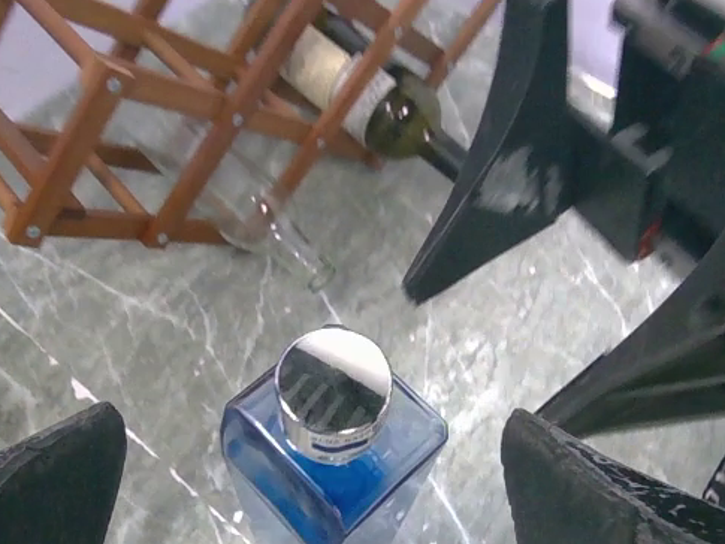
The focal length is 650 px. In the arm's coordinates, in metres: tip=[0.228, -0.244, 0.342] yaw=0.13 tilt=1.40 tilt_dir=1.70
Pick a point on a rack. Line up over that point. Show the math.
Rack: pixel (221, 94)
Where the gripper would land: (308, 491)
Error right in the picture ≈ -0.069 m
Error up in the picture ≈ 0.299 m
Picture right, in the arm's axes = (cos(yaw), sin(yaw)) = (cos(0.13), sin(0.13)) = (0.992, 0.130)
Picture up, in the arm's axes = (-sin(yaw), cos(yaw)) = (-0.130, 0.992)
Move = error right × picture right + error up × picture up = -0.069 × (0.992, 0.130) + 0.299 × (-0.130, 0.992) = (-0.107, 0.288) m
Target = tip + move = (0.228, -0.244) + (-0.107, 0.288) = (0.121, 0.044) m
Length of the move = √((-0.107)² + 0.288²) = 0.307 m
Lined up to begin with (within 0.02 m)? 0.307 ≥ 0.02, so no
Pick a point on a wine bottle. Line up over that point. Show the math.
Wine bottle: pixel (393, 114)
Where the gripper would land: (308, 491)
Error right in the picture ≈ 0.059 m
Error up in the picture ≈ 0.372 m
Picture right, in the arm's axes = (cos(yaw), sin(yaw)) = (cos(0.13), sin(0.13)) = (0.992, 0.130)
Picture up, in the arm's axes = (-sin(yaw), cos(yaw)) = (-0.130, 0.992)
Move = error right × picture right + error up × picture up = 0.059 × (0.992, 0.130) + 0.372 × (-0.130, 0.992) = (0.010, 0.377) m
Target = tip + move = (0.228, -0.244) + (0.010, 0.377) = (0.238, 0.133) m
Length of the move = √(0.010² + 0.377²) = 0.377 m
Lined up to begin with (within 0.02 m)? 0.377 ≥ 0.02, so no
